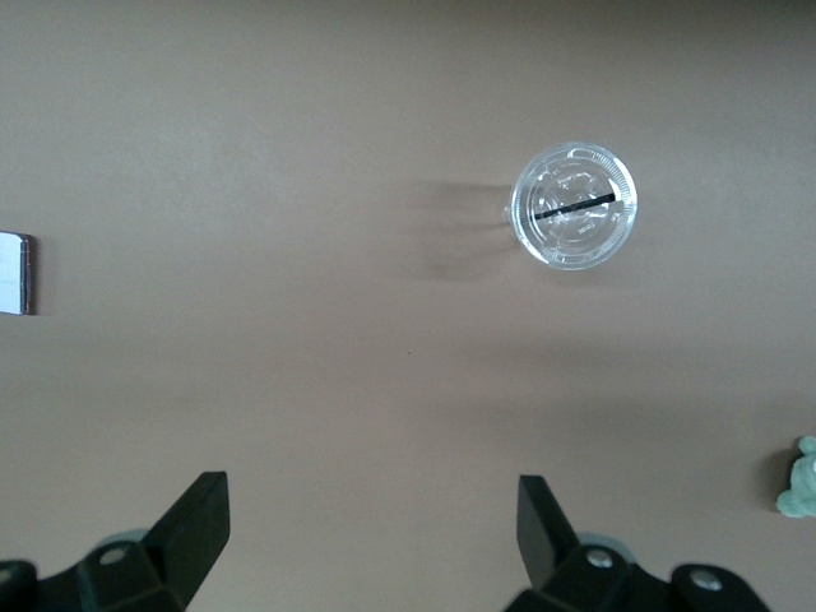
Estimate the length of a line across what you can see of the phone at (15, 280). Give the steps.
Actual span ≈ 8.5 cm
Edges: (15, 233), (15, 314)
Span in the image = 314 − 233 = 81 px
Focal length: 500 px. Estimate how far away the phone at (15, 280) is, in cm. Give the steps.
Depth = focal length × actual span ÷ span in the image = 500 × 8.5 ÷ 81 = 52.5 cm
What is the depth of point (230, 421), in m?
0.555
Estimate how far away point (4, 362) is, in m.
0.543
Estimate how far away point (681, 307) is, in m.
0.540
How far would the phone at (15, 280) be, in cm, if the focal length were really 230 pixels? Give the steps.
Depth = focal length × actual span ÷ span in the image = 230 × 8.5 ÷ 81 = 24.1 cm
